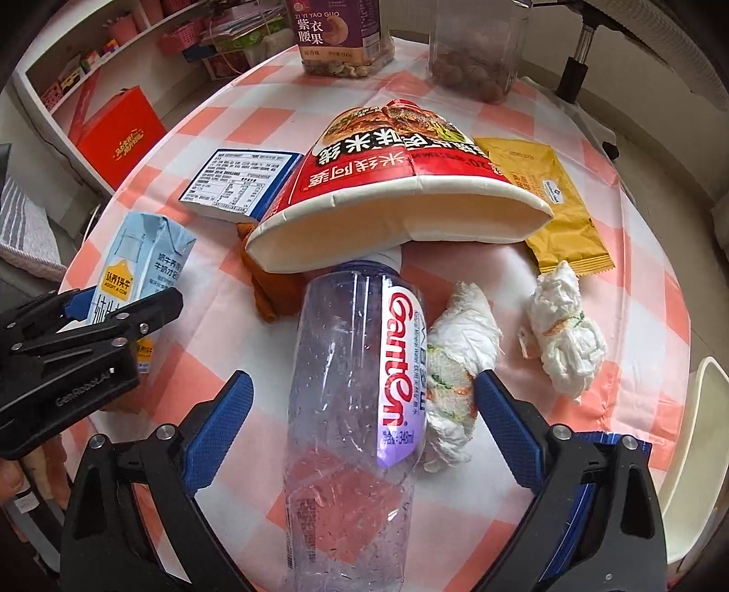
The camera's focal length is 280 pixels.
the spot at pixel (379, 323) to the crumpled tissue at (456, 364) dist: 40 mm
distance between the spot at pixel (446, 492) and the spot at pixel (308, 68): 414 mm
the spot at pixel (379, 323) camera depth: 95 mm
estimated depth of the spot at pixel (404, 321): 98 mm
depth of the crumpled tissue at (456, 364): 109 mm
the spot at pixel (392, 326)–the spot at pixel (184, 342) distance: 138 mm
the spot at pixel (446, 492) z-depth: 113 mm
